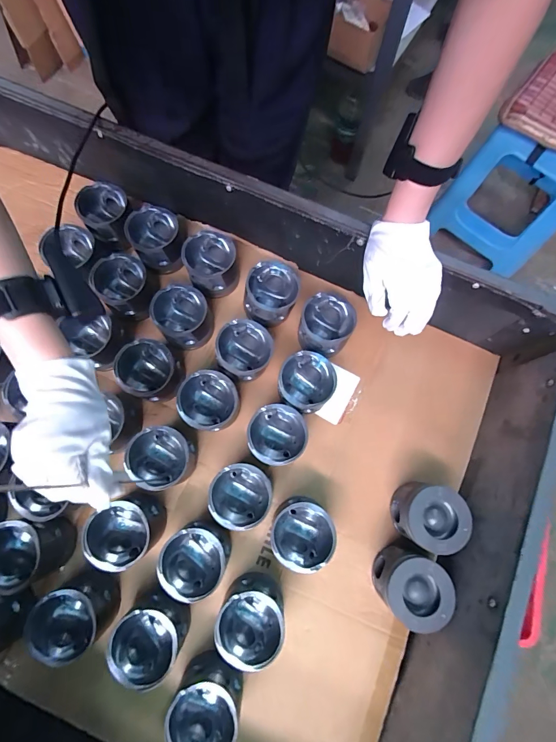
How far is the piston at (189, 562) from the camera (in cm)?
47.8
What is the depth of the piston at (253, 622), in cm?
45.9
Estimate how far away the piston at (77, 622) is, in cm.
46.6
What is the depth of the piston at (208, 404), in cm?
52.3
